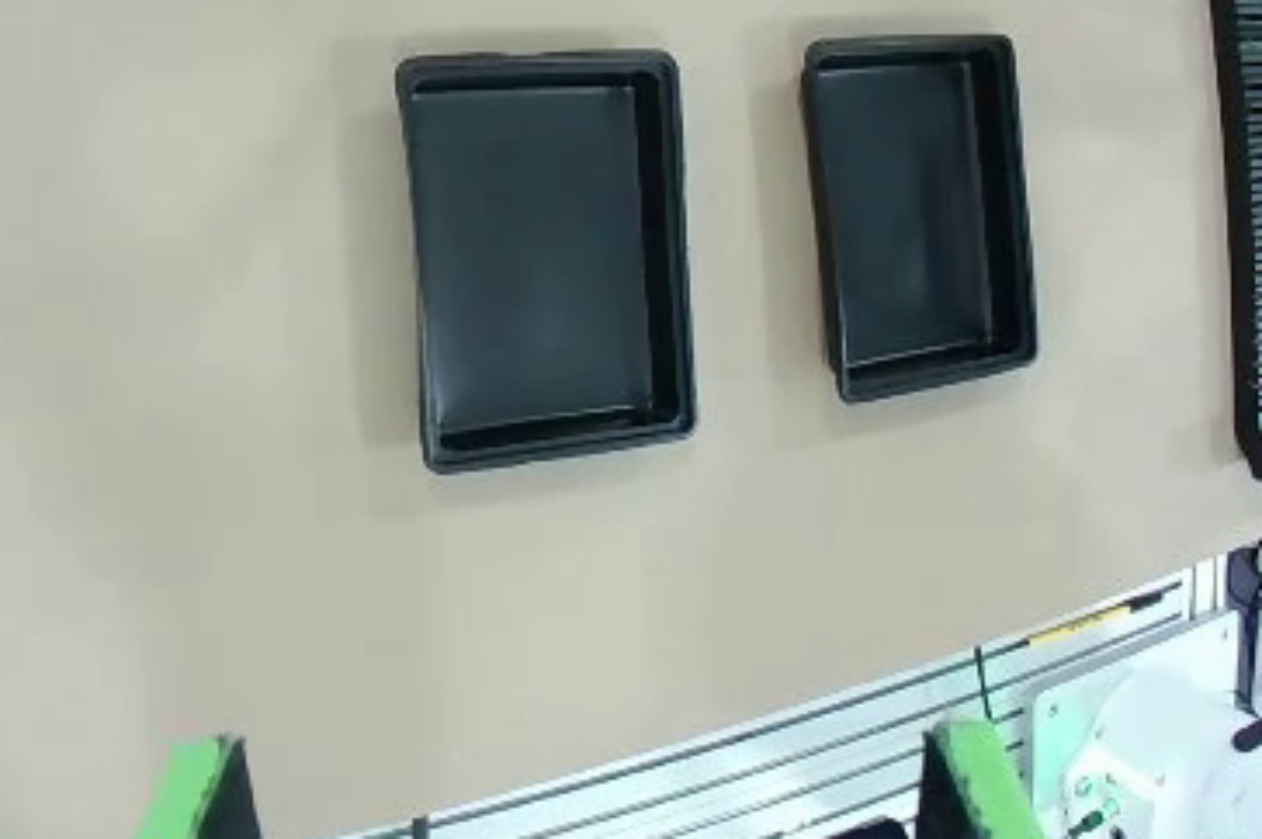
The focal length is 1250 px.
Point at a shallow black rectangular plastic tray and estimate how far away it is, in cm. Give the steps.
Location: (542, 157)
Opposite edges: (535, 56), (563, 454)
Apparent size = √((563 - 535)² + (454 - 56)²) = 399 px
Real size ≈ 18.8 cm
Distance = focal length · real size / apparent size = 1250 · 18.8 / 399 = 58.9 cm
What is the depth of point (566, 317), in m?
0.62
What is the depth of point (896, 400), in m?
0.69
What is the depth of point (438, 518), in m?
0.61
